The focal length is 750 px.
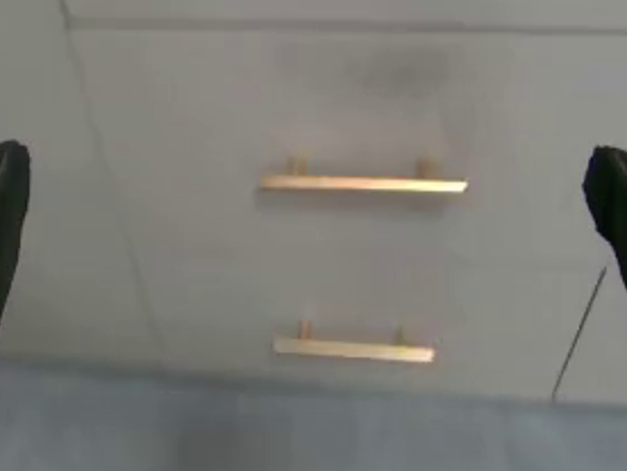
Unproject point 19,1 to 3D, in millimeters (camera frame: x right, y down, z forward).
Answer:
(-183, -145, 439)

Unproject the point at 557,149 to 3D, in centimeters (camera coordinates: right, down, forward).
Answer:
(16.6, -6.0, 51.9)

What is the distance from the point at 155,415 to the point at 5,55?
19.98 inches

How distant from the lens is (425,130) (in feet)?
1.680

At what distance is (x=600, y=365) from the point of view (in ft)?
2.447

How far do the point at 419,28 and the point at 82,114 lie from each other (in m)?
0.240

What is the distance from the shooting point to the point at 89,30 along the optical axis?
456 mm

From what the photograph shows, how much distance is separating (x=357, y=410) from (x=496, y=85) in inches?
19.16

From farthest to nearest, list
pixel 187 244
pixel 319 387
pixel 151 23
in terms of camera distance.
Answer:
1. pixel 319 387
2. pixel 187 244
3. pixel 151 23

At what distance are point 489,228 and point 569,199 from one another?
0.209ft

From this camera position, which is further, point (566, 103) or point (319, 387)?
point (319, 387)

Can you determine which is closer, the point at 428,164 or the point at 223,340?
the point at 428,164

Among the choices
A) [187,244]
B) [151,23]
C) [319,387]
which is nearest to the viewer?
[151,23]

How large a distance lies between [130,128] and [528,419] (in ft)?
1.847

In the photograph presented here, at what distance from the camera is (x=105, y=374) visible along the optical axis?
892mm

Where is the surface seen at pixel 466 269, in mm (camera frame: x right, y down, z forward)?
(126, 27, 633)

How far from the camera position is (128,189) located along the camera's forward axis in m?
0.574

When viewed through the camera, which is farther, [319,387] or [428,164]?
[319,387]

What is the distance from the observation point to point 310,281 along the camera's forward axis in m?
0.658

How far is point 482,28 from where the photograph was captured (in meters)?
0.445

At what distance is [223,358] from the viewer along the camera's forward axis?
0.771 m

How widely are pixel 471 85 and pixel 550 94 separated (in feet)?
0.167

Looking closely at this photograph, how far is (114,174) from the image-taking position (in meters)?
0.561
